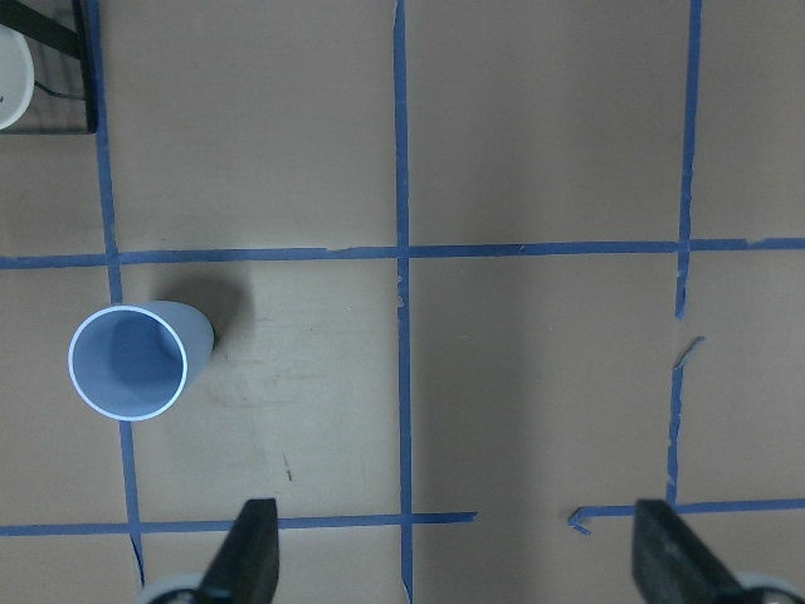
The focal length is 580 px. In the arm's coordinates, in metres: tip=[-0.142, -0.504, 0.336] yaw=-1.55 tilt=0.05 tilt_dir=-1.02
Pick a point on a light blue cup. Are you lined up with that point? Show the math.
Light blue cup: pixel (135, 355)
Going straight down, the gripper lands at: (406, 336)
Error right in the image ~ -0.219 m
Error up in the image ~ -0.005 m
Image right, in the arm's axes = (cos(yaw), sin(yaw)) = (cos(-1.55), sin(-1.55)) = (0.021, -1.000)
Image up, in the arm's axes = (-sin(yaw), cos(yaw)) = (1.000, 0.021)
Move = error right * image right + error up * image up = -0.219 * (0.021, -1.000) + (-0.005) * (1.000, 0.021) = (-0.010, 0.219) m
Goal = tip + move = (-0.142, -0.504) + (-0.010, 0.219) = (-0.152, -0.285) m
Distance to move = sqrt((-0.010)**2 + 0.219**2) = 0.219 m
Lined up (within 0.02 m)? 0.219 >= 0.02, so no
